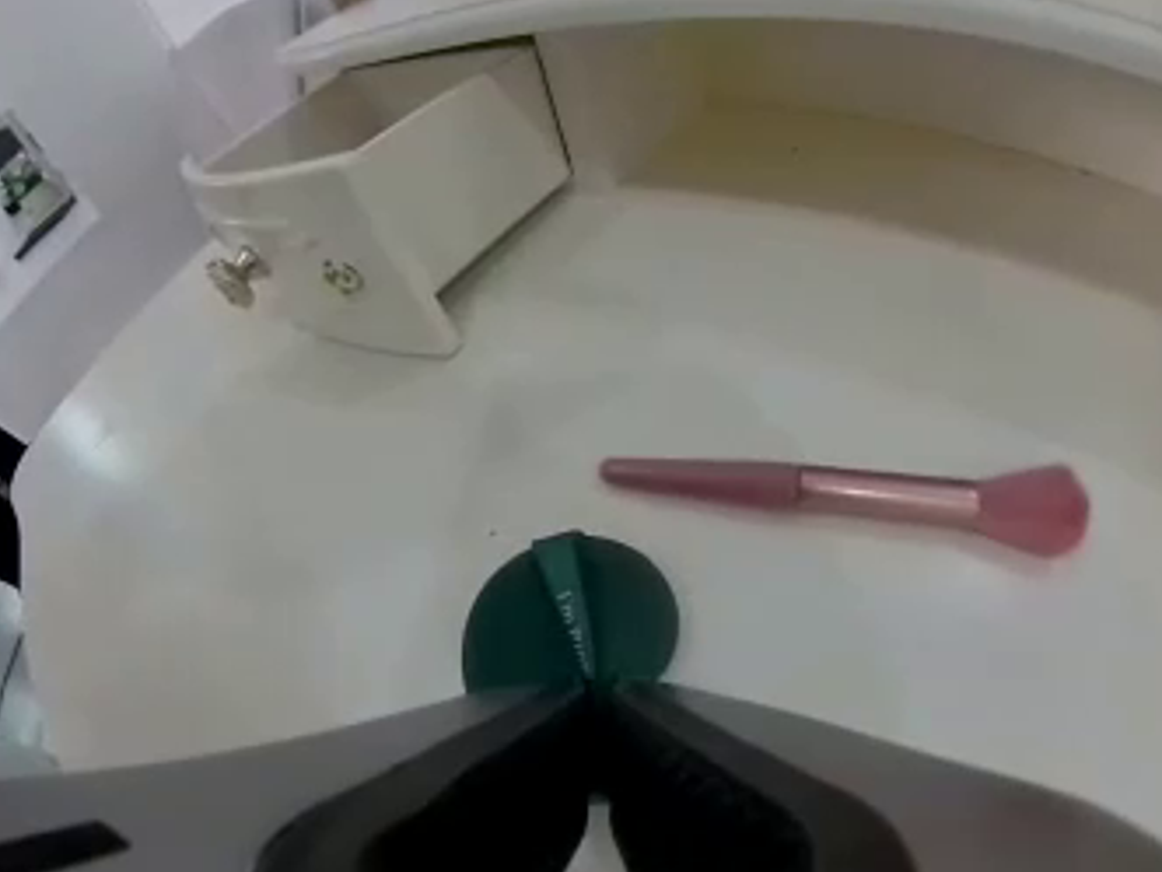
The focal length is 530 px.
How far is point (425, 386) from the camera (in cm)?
17.7
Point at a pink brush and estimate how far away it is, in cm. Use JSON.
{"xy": [1034, 513], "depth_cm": 9.8}
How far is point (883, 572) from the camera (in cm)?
10.9
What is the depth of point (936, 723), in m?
0.089
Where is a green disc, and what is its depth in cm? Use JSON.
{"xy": [575, 611], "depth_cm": 10.2}
